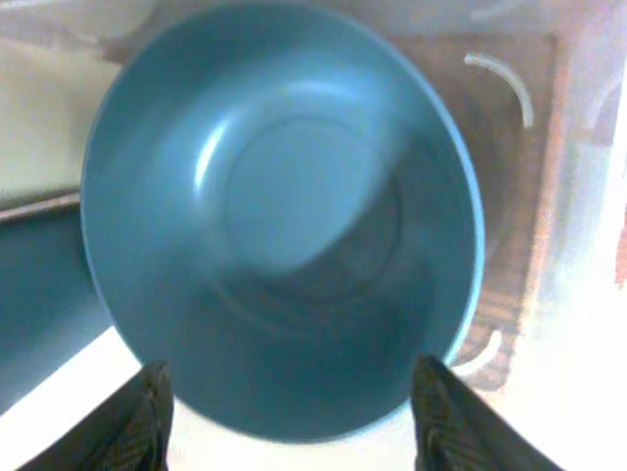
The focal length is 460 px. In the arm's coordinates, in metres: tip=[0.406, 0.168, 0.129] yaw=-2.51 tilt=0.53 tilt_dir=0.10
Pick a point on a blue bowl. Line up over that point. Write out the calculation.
Blue bowl: pixel (285, 215)
Spot straight below the gripper: (403, 253)
Error right in the picture: about -0.060 m
Error up in the picture: about 0.011 m
Picture right, in the arm's axes = (cos(yaw), sin(yaw)) = (cos(-2.51), sin(-2.51)) = (-0.807, -0.590)
Picture up, in the arm's axes = (-sin(yaw), cos(yaw)) = (0.590, -0.807)
Move = error right * picture right + error up * picture up = -0.060 * (-0.807, -0.590) + 0.011 * (0.590, -0.807) = (0.055, 0.027) m
New position = tip + move = (0.406, 0.168) + (0.055, 0.027) = (0.461, 0.195) m
Length of the move = sqrt(0.055^2 + 0.027^2) = 0.061 m
Lined up already (within 0.02 m)? 0.061 >= 0.02, so no
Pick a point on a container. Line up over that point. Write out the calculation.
Container: pixel (531, 38)
Spot straight below the gripper: (403, 253)
Error right in the picture: about 0.043 m
Error up in the picture: about 0.090 m
Picture right, in the arm's axes = (cos(yaw), sin(yaw)) = (cos(-2.51), sin(-2.51)) = (-0.807, -0.590)
Picture up, in the arm's axes = (-sin(yaw), cos(yaw)) = (0.590, -0.807)
Move = error right * picture right + error up * picture up = 0.043 * (-0.807, -0.590) + 0.090 * (0.590, -0.807) = (0.018, -0.098) m
New position = tip + move = (0.406, 0.168) + (0.018, -0.098) = (0.424, 0.070) m
Length of the move = sqrt(0.018^2 + (-0.098)^2) = 0.100 m
Lined up already (within 0.02 m)? 0.100 >= 0.02, so no
